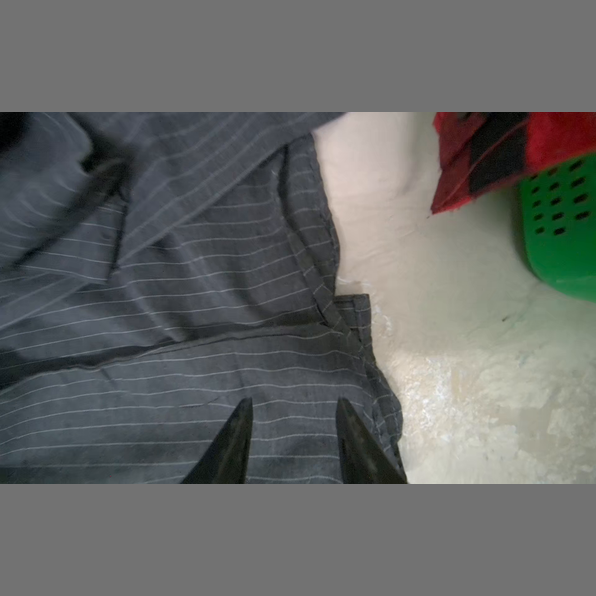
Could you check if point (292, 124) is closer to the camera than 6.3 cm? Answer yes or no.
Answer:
no
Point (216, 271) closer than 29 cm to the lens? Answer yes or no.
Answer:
yes
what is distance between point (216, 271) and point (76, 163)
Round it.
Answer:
I get 10 cm.
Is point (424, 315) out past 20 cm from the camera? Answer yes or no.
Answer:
no
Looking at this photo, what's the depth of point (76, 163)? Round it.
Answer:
The camera is 13 cm from point (76, 163).
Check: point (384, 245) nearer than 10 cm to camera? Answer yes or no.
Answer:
no
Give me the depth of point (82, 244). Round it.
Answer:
Its depth is about 15 cm.
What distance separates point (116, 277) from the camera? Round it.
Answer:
Depth: 15 cm.
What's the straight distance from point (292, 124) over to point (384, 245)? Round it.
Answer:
That's roughly 10 cm.
